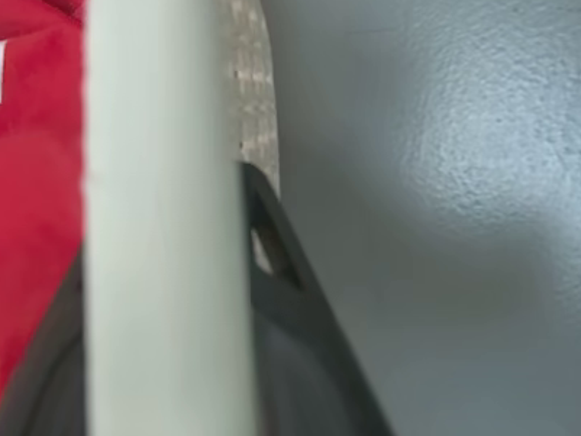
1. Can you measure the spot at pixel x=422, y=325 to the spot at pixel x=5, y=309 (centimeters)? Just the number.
11.0
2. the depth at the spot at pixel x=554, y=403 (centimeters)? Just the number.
19.7
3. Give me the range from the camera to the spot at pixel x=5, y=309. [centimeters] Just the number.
13.7
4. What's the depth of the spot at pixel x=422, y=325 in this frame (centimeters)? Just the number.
20.0
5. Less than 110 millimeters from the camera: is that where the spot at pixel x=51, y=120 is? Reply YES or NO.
NO
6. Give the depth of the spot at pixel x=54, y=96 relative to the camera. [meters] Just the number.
0.148
